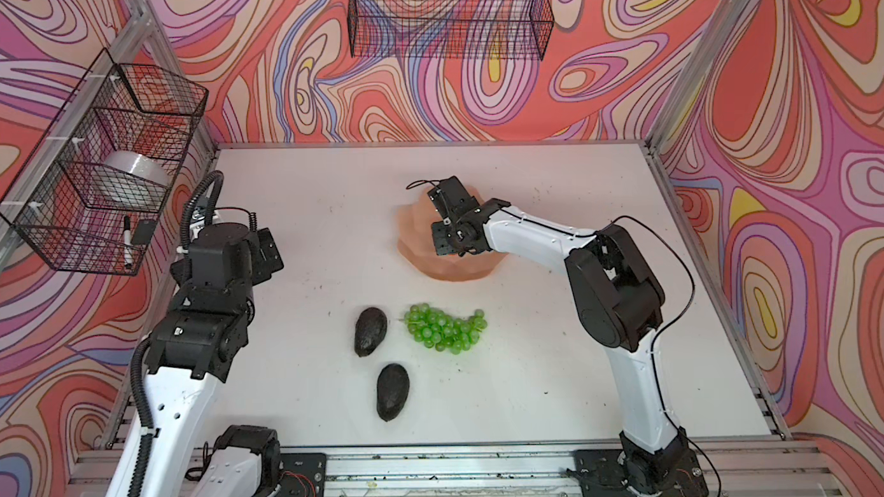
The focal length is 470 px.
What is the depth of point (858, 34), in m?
0.698
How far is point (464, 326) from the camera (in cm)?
87.5
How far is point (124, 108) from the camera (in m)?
0.759
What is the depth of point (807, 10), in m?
0.797
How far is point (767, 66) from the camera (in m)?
0.878
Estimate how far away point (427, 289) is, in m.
0.950
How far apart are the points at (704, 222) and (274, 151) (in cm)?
108.1
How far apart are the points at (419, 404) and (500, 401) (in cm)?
14.4
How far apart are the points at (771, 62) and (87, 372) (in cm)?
135.0
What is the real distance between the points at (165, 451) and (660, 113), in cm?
126.7
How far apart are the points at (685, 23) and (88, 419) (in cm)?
139.6
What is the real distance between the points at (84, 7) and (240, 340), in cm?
67.0
